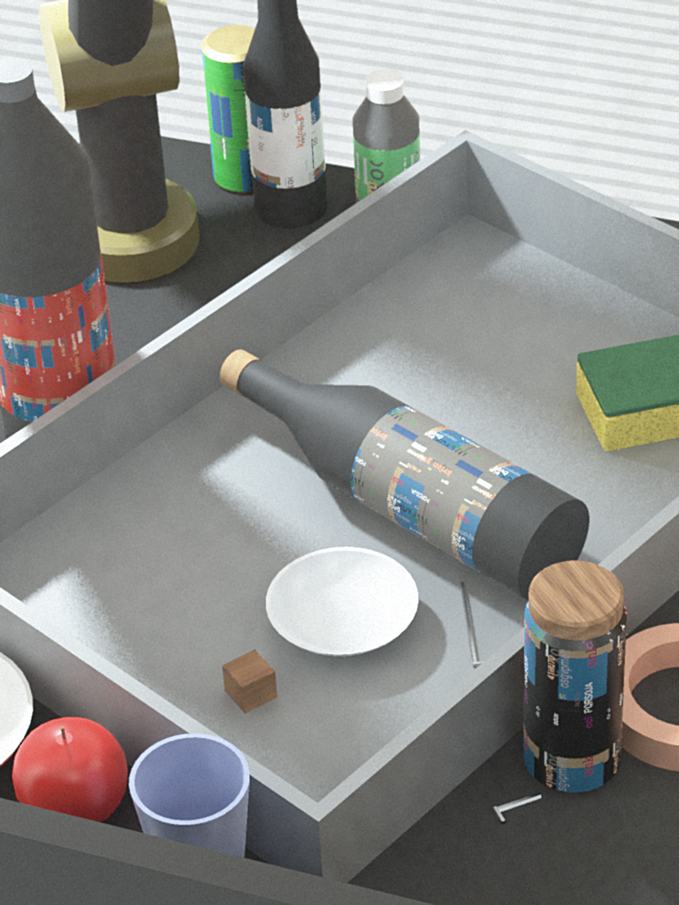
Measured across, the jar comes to 0.06 meters.
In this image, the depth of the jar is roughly 1.53 meters.
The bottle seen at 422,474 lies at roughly 1.74 meters from the camera.
